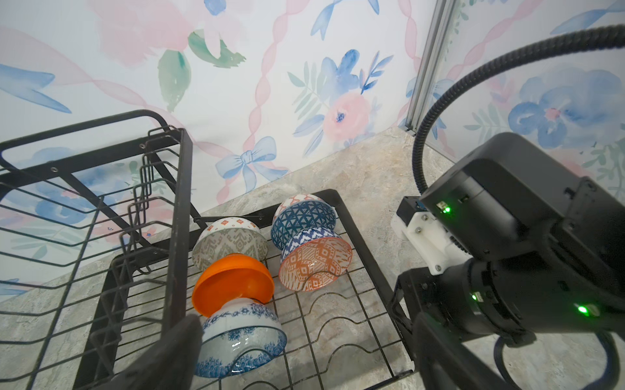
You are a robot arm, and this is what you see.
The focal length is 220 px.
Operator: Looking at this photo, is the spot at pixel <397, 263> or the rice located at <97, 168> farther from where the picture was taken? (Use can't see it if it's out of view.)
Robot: can't see it
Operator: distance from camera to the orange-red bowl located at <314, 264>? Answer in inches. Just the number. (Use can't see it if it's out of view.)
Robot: 12.2
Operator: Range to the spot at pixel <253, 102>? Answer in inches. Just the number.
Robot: 17.2
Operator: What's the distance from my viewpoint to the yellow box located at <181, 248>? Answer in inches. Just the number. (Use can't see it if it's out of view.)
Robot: can't see it
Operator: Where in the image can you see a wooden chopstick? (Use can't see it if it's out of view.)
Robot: can't see it
